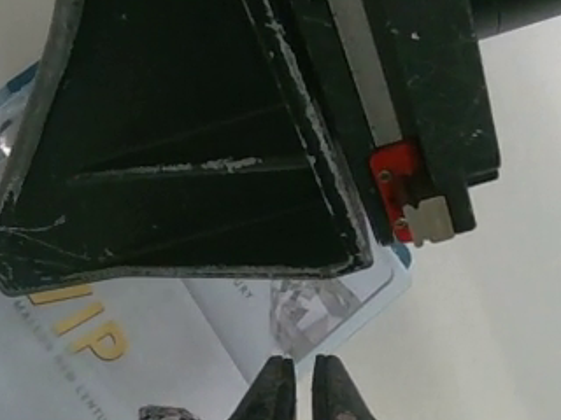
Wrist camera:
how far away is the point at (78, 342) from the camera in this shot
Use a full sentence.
The distance between the camera and the point at (78, 342) comes out to 17.2 centimeters.
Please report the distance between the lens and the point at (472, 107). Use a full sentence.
In camera coordinates, the point at (472, 107) has a depth of 10.2 centimeters.
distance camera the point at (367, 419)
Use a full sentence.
The point at (367, 419) appears at a camera distance of 10.7 centimeters.
